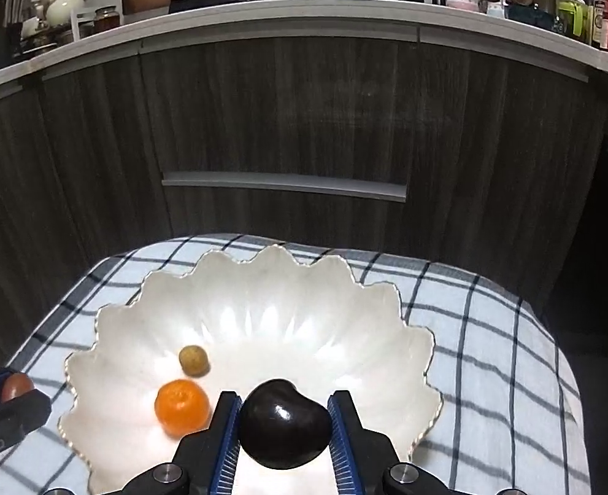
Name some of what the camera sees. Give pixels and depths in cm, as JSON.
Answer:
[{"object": "small tan fruit", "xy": [194, 360], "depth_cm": 30.5}, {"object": "orange mandarin", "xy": [181, 405], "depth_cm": 25.0}, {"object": "dark glossy plum", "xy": [286, 424], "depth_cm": 9.9}]

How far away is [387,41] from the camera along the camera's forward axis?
0.625 metres

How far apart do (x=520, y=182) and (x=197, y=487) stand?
81.9cm

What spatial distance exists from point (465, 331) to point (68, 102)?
102.6 cm

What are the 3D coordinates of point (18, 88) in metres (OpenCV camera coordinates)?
(-0.746, -0.464, 0.737)

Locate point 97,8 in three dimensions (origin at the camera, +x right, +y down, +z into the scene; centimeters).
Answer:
(-76.5, -96.2, 109.3)

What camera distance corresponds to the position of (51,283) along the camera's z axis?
97.0 centimetres

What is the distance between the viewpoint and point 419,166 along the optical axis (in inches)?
29.35

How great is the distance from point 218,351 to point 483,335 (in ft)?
0.873

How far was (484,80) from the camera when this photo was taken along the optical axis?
2.017 ft

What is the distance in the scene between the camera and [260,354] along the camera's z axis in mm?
338

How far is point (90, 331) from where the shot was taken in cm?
36.1

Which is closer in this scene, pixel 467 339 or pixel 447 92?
pixel 467 339

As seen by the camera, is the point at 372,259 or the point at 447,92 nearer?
the point at 372,259

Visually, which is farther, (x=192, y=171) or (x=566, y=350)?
(x=192, y=171)

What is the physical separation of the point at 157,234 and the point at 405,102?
0.722 m

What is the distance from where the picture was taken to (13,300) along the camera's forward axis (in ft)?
2.665

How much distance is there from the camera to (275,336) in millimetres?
352
